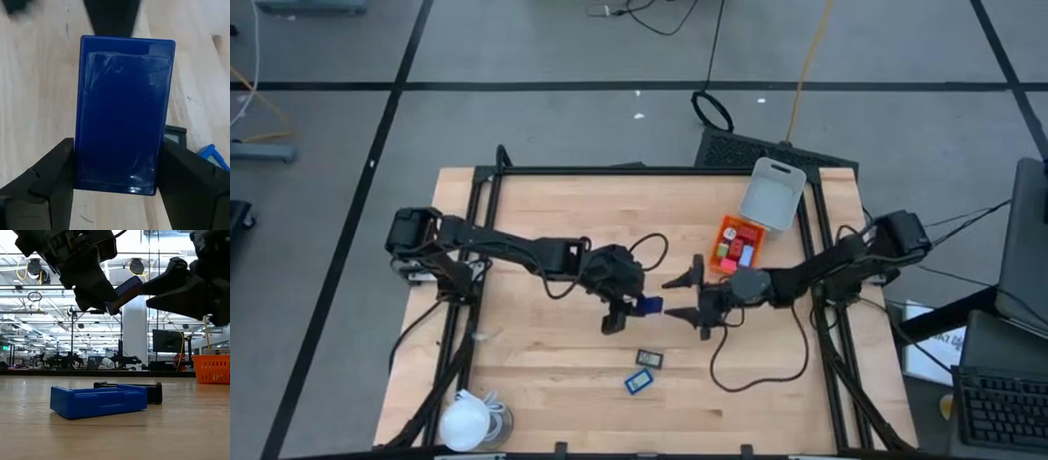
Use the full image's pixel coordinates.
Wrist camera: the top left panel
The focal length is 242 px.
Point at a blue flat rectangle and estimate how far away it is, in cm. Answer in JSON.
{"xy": [122, 115], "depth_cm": 8.7}
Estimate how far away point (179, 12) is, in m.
0.334
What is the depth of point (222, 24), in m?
0.343
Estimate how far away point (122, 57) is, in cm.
8.4
